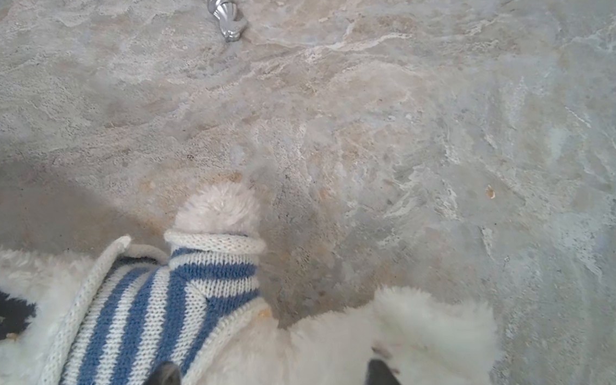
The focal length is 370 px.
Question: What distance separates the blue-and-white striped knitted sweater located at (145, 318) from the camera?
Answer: 15.8 cm, roughly.

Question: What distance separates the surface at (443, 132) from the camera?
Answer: 35.9 cm, roughly.

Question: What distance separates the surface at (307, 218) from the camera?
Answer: 31.1 cm, roughly.

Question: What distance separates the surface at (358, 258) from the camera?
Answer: 30.1 cm, roughly.

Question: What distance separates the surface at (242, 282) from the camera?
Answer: 17.6 cm, roughly.

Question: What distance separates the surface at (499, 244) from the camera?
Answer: 31.8 cm, roughly.

